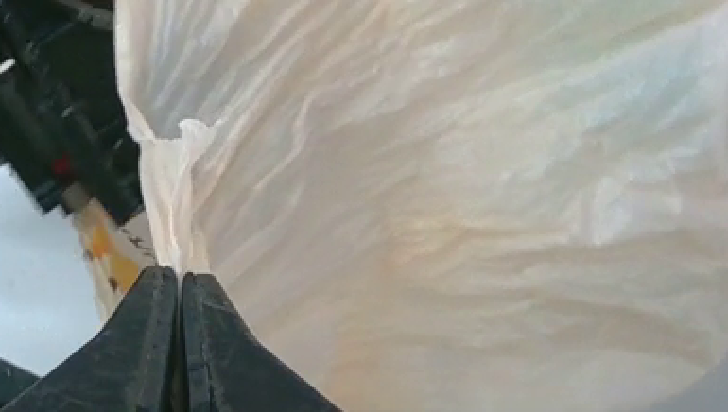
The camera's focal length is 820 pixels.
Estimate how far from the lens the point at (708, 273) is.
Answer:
30.7 cm
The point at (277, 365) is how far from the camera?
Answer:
9.8 cm
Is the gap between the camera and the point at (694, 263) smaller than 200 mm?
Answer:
nope
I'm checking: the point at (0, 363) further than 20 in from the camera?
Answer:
nope
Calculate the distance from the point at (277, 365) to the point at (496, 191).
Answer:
20.2 cm
